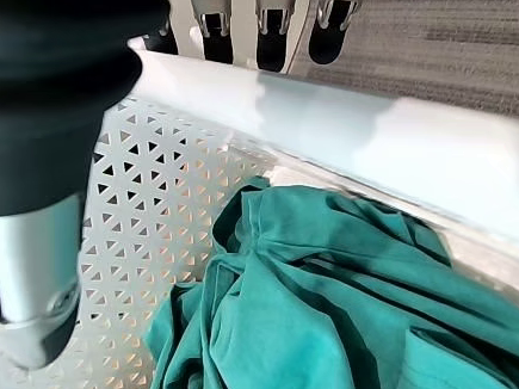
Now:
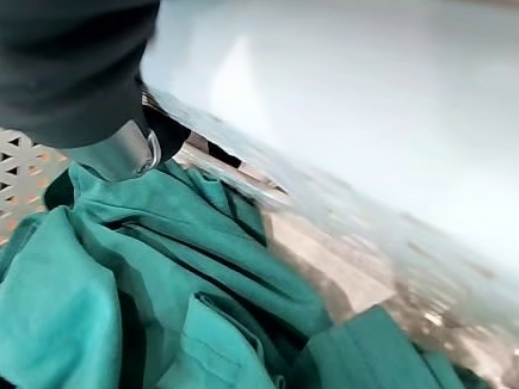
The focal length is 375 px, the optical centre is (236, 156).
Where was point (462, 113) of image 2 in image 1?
out of view
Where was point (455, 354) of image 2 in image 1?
out of view
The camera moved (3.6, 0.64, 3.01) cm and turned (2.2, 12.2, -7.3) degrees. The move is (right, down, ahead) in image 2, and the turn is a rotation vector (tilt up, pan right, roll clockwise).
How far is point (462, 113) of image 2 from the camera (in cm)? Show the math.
In image 1: out of view, so can't triangulate
Estimated depth ≈ 4.3 cm
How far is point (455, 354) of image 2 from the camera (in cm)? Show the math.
In image 1: out of view, so can't triangulate
Estimated depth ≈ 14.2 cm
